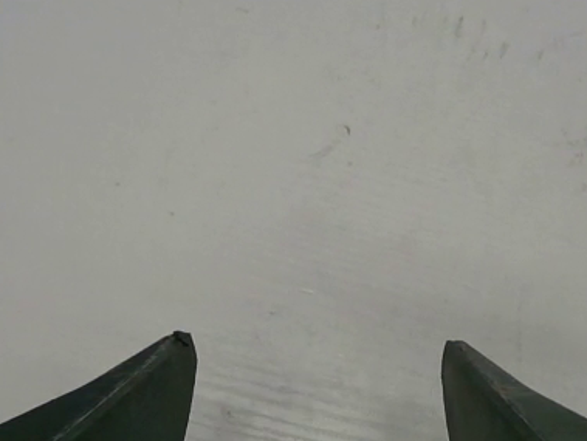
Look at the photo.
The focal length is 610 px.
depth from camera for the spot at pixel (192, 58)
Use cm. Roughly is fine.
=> It's 26 cm away.
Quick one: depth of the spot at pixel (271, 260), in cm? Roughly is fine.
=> Roughly 22 cm from the viewpoint.
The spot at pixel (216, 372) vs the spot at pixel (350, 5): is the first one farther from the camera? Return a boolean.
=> False
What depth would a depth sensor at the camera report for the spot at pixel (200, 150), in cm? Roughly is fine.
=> About 24 cm.
